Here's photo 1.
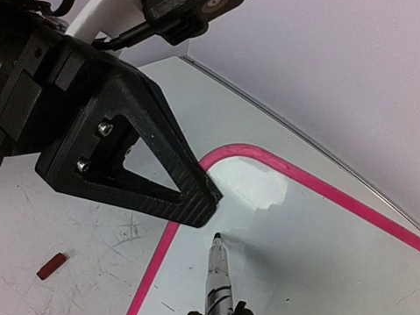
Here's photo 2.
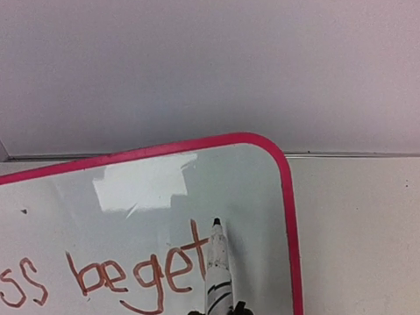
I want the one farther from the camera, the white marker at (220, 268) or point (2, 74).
point (2, 74)

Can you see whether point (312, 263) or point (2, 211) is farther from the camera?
point (312, 263)

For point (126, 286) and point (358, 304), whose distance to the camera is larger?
point (358, 304)

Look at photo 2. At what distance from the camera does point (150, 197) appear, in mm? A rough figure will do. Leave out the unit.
161

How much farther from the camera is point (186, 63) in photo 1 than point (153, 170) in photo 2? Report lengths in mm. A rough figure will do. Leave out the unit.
557

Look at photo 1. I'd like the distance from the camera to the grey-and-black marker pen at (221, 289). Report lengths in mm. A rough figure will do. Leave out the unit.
101

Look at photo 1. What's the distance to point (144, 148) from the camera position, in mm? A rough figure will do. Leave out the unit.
483

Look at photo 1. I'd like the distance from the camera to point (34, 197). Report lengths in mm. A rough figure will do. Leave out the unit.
385

